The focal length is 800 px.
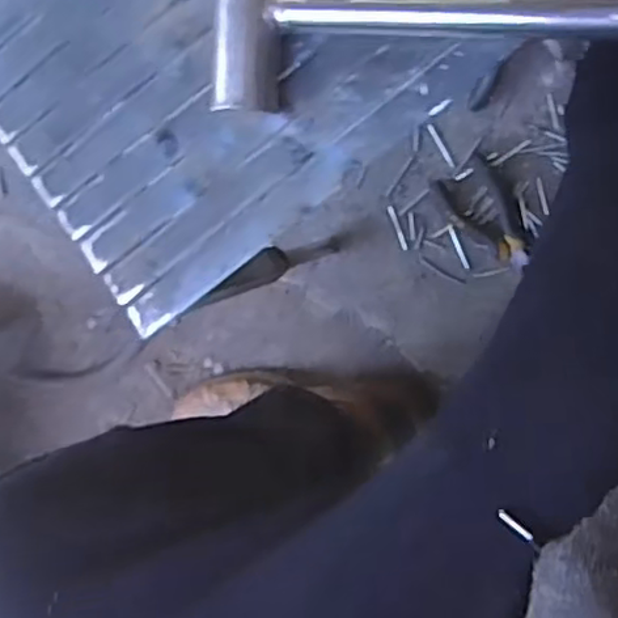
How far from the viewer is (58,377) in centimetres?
103.6

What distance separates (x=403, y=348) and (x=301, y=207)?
42.9 centimetres

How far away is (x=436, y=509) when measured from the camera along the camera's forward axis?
1.424 feet

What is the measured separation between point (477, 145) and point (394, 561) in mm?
509

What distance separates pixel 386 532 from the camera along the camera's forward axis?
0.439 meters

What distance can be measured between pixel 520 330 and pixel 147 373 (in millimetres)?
621

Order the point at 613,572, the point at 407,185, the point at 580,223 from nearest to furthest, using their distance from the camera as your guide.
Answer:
1. the point at 613,572
2. the point at 580,223
3. the point at 407,185

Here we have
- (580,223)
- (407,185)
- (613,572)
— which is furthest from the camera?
(407,185)

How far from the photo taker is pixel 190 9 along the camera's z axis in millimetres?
499

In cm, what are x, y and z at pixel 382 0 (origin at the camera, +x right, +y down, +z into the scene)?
(4.2, -17.7, 44.3)

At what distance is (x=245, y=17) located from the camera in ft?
1.490

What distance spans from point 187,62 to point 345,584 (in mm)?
314

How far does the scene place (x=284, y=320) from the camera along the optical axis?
0.927 meters

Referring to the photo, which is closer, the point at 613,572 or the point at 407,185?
the point at 613,572

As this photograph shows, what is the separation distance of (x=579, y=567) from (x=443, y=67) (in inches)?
10.93

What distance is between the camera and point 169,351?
3.186ft

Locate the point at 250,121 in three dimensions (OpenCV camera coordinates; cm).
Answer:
(-3.4, -11.6, 49.5)

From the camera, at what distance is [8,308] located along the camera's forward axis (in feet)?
3.419

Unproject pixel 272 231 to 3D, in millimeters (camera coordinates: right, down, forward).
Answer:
(-20, -49, 502)

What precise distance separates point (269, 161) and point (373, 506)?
20.8 cm

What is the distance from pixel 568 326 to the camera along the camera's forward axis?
434 millimetres

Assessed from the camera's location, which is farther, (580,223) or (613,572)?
(580,223)
